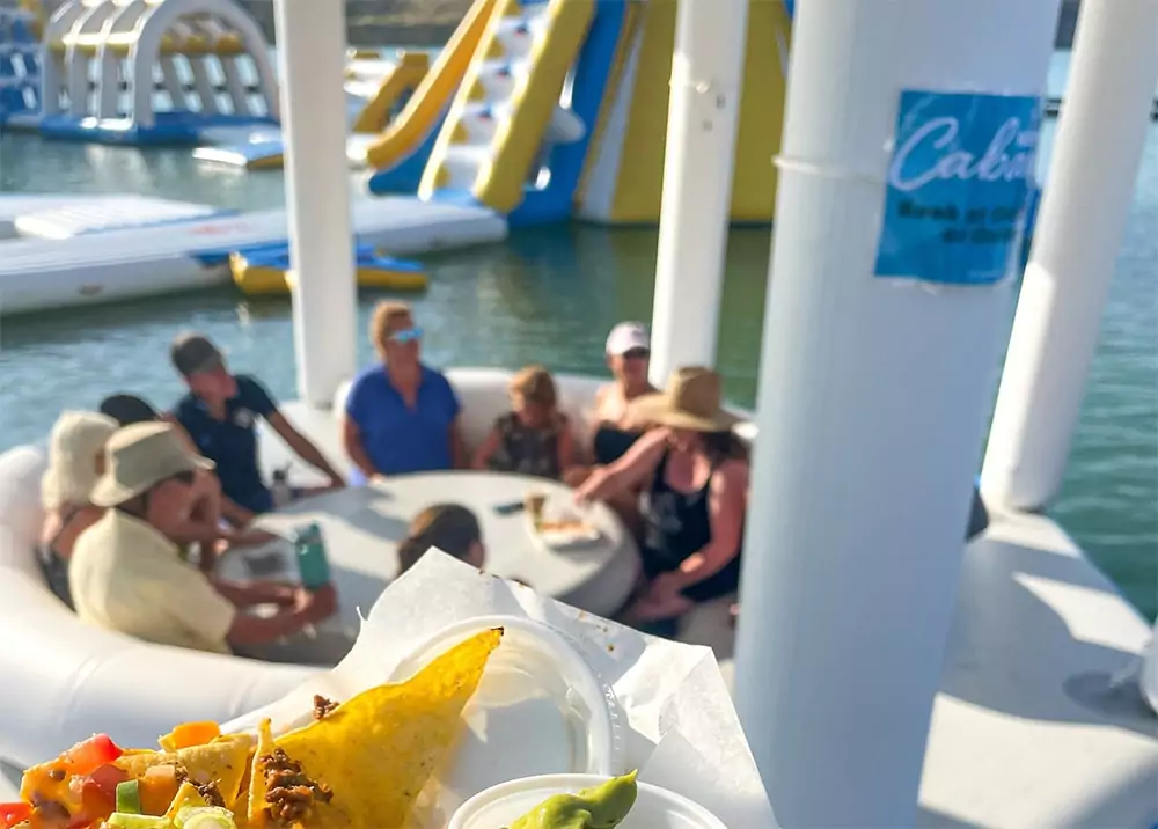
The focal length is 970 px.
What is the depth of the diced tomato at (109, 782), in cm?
78.0
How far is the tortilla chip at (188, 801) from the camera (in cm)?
72.5
